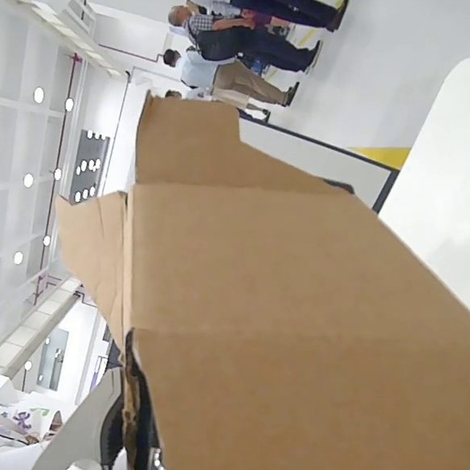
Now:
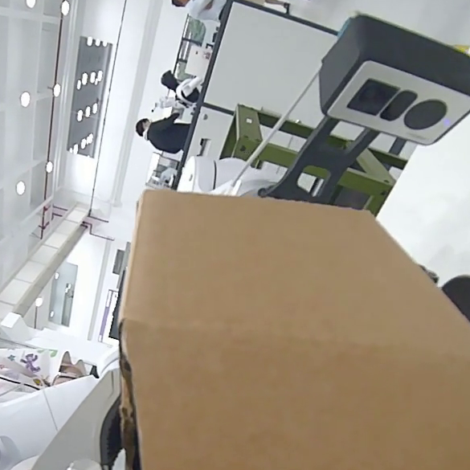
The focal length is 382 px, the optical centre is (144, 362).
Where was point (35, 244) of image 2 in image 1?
[29, 310]
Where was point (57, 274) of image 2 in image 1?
[48, 339]
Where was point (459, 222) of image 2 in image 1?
hidden
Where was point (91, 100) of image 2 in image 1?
[88, 184]
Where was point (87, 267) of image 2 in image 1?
[78, 334]
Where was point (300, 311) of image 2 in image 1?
moved
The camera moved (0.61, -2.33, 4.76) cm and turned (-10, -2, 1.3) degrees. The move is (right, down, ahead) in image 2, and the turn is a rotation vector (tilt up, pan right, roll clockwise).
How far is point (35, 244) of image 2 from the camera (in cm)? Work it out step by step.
In image 1: (29, 310)
Lens distortion: small
Without the rotation = (29, 310) rotated by (10, 2, -1.3) degrees = (37, 243)
Shift in x = 37 - 35 = 2 px, too small to triangulate
Estimated depth ~ 654.7 cm
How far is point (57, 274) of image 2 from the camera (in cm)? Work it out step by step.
In image 1: (48, 339)
Lens distortion: small
Without the rotation = (48, 339) rotated by (10, 2, -1.3) degrees = (59, 273)
Shift in x = 59 - 57 = 2 px, too small to triangulate
Estimated depth ~ 622.9 cm
